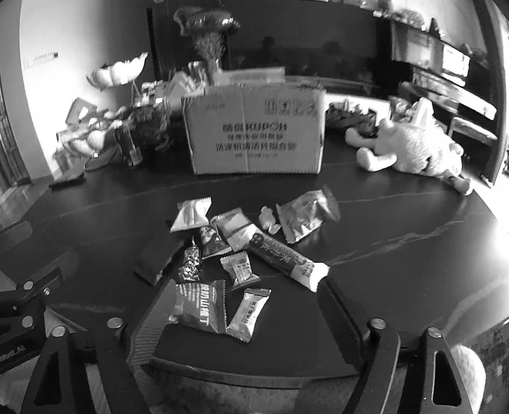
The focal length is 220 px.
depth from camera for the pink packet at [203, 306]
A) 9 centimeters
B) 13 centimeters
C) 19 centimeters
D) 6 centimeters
C
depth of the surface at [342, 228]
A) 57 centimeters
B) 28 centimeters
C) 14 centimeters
B
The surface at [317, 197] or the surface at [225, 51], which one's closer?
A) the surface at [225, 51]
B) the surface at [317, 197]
B
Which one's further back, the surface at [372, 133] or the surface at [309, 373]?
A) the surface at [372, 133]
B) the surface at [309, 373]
A
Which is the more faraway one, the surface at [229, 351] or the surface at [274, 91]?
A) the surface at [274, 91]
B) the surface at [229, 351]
A
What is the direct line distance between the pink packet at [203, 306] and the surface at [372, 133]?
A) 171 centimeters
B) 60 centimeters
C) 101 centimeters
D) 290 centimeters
B
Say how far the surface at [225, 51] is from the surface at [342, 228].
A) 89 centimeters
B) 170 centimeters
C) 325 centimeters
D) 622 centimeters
B
